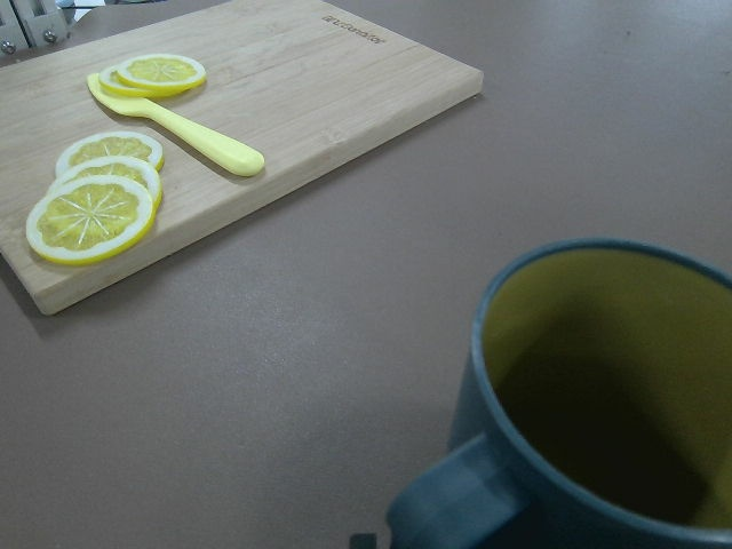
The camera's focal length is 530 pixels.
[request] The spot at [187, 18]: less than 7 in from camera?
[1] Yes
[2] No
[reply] 2
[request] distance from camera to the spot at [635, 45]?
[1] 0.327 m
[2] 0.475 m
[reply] 2
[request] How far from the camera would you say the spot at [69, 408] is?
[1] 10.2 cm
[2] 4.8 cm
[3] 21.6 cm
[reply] 3
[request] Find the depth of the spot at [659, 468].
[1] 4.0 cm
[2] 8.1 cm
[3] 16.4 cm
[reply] 3
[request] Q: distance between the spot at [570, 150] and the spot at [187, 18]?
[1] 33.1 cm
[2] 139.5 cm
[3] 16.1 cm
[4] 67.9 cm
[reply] 1
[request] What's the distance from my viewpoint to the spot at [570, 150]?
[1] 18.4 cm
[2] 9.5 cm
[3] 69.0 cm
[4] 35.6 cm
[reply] 4
